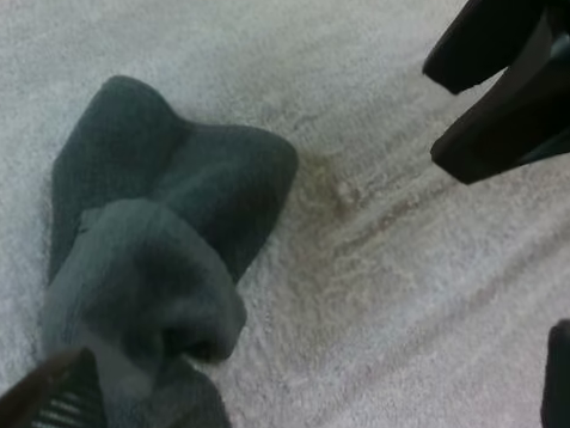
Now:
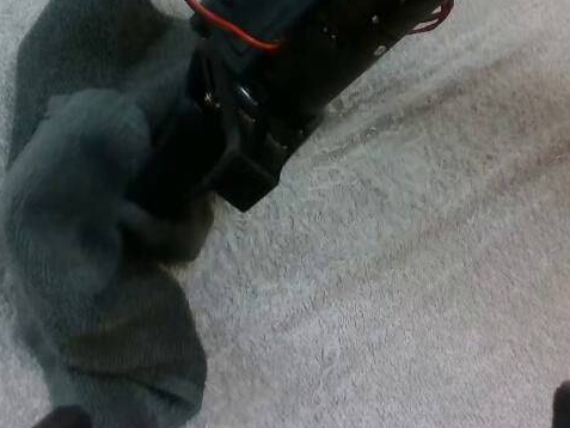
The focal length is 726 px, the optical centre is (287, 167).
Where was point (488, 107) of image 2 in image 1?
[500, 185]
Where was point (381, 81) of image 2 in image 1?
[395, 169]
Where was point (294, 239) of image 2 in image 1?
[321, 331]
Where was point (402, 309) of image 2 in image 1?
[432, 395]
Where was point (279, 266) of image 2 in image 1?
[308, 359]
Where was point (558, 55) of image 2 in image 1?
hidden
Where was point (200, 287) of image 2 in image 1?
[232, 386]
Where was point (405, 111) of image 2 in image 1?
[420, 196]
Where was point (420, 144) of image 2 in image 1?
[437, 227]
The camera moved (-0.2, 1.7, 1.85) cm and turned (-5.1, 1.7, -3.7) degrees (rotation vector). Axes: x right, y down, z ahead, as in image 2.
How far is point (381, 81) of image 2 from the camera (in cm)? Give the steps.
Same point in image 1: (395, 169)
Lens distortion: small
With the camera's turn undone = (395, 169) rotated by (5.1, -1.7, 3.7) degrees = (375, 111)
Disparity in y = 111 − 81 = 30 px
Pixels from centre = 111 − 167 = -56 px
Depth = (focal length × move down − pixels from centre × move ahead) / disparity = (726 × 1.7 − (-56) × 1.85) / 30 = (1234.2 − (-103.6)) / 30 = 1337.8 / 30 = 44.6 cm
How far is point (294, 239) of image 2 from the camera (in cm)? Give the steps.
Same point in image 1: (321, 331)
Lens distortion: small
With the camera's turn undone = (321, 331) rotated by (5.1, -1.7, 3.7) degrees = (291, 265)
Disparity in y = 265 − 239 = 26 px
Pixels from centre = 265 − 167 = 98 px
Depth = (focal length × move down − pixels from centre × move ahead) / disparity = (726 × 1.7 − 98 × 1.85) / 26 = (1234.2 − 181.3) / 26 = 1052.9 / 26 = 40.5 cm
